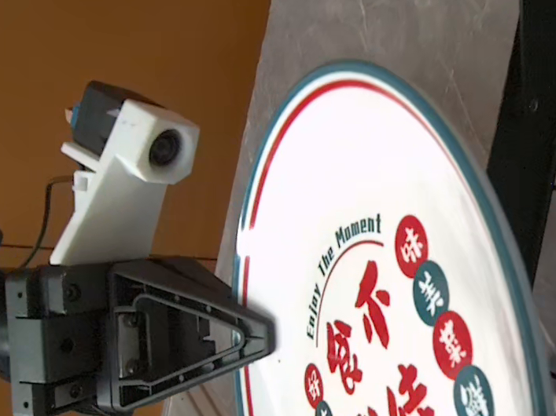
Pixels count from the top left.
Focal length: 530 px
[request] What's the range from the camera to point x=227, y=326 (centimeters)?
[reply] Looks like 26.0 centimeters.
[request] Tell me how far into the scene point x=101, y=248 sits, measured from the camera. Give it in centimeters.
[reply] I'd estimate 29.0 centimeters.
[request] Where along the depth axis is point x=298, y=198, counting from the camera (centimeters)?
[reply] Maybe 22.0 centimeters.
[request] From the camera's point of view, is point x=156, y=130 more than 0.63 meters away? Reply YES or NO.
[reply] NO
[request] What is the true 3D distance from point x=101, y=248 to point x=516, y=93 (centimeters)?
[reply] My estimate is 20.9 centimeters.
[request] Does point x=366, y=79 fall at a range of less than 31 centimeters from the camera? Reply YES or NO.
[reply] YES
